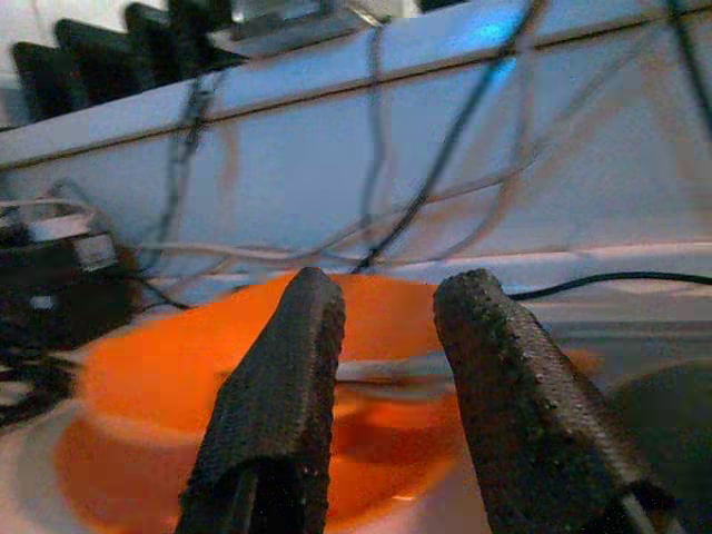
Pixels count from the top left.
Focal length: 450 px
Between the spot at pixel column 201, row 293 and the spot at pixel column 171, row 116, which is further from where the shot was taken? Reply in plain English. Of the pair the spot at pixel column 171, row 116 and the spot at pixel column 201, row 293, the one farther out is the spot at pixel column 201, row 293.
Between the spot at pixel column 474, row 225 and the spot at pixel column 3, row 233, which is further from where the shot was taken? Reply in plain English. Of the pair the spot at pixel column 3, row 233 and the spot at pixel column 474, row 225, the one farther out is the spot at pixel column 3, row 233.
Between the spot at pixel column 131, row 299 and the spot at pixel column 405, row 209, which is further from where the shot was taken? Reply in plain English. Of the pair the spot at pixel column 405, row 209 and the spot at pixel column 131, row 299, the one farther out is the spot at pixel column 131, row 299.
